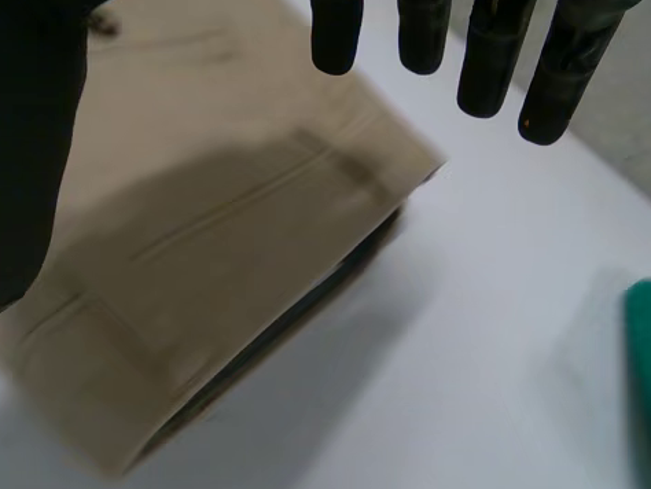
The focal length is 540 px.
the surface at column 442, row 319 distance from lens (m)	0.256
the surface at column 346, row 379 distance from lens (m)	0.203
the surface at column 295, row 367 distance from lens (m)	0.195
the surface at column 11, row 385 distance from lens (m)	0.143
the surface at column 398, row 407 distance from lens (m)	0.207
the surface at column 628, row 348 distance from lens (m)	0.327
